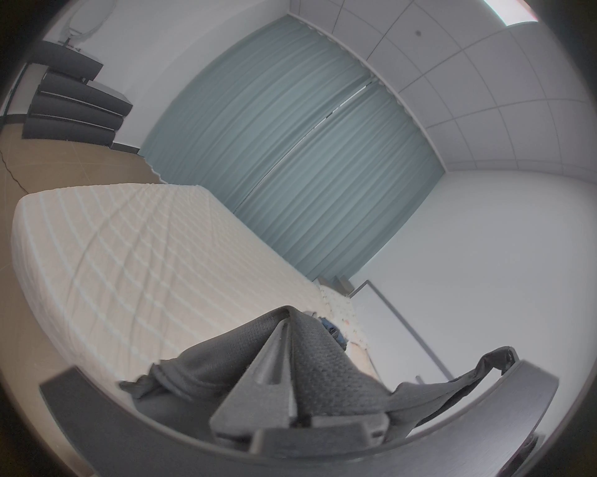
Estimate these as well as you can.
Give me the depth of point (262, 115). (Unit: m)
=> 1.51m
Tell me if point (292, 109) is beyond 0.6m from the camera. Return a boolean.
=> true
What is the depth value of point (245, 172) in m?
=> 1.67m
